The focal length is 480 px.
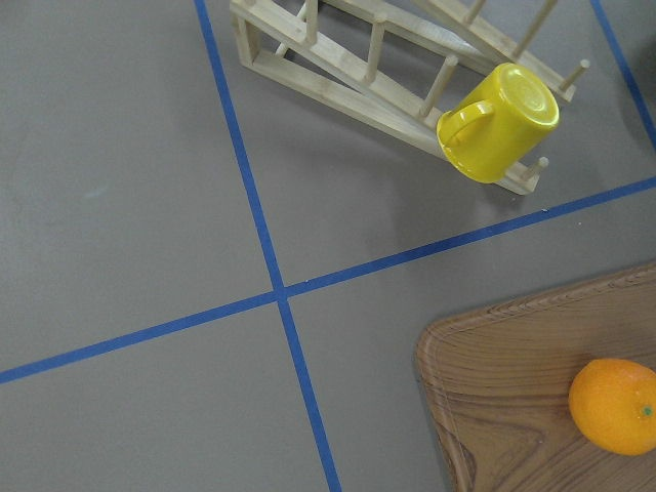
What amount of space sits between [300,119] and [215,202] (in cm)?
11.7

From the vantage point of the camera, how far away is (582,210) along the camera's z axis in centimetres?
45.9

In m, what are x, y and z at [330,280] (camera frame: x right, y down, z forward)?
(0.002, 0.030, 0.441)

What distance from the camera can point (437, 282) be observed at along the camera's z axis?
0.443 meters

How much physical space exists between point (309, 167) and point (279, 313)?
5.59 inches

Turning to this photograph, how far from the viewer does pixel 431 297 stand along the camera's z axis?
1.445 feet

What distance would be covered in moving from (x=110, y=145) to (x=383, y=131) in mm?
265

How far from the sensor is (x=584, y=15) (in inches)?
19.50

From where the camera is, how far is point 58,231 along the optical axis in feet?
1.455

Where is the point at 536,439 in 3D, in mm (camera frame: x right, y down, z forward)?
(179, 164, 407)

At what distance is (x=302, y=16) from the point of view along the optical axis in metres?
0.474

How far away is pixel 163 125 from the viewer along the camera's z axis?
0.463m

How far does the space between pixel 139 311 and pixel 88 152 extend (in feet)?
0.534

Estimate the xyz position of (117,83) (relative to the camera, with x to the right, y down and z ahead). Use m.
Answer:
(-0.208, -0.163, 0.470)

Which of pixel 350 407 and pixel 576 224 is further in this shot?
pixel 576 224

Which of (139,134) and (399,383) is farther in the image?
(139,134)

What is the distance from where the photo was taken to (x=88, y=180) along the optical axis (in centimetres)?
45.2

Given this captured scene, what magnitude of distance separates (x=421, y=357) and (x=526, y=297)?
4.39 inches

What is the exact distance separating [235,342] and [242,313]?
27mm

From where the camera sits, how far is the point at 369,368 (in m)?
0.428
